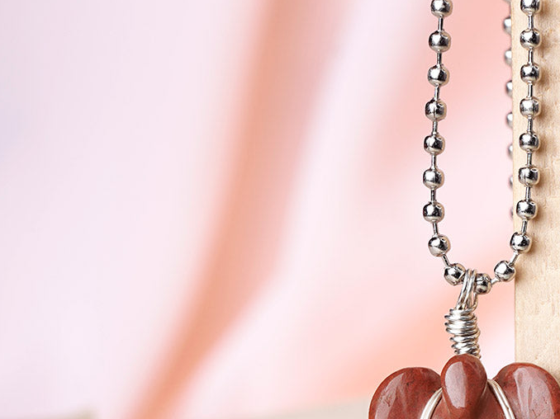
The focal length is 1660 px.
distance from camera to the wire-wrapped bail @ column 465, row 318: 19.8 cm
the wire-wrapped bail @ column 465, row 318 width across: 0.4 cm
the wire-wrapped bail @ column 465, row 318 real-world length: 1.0 cm
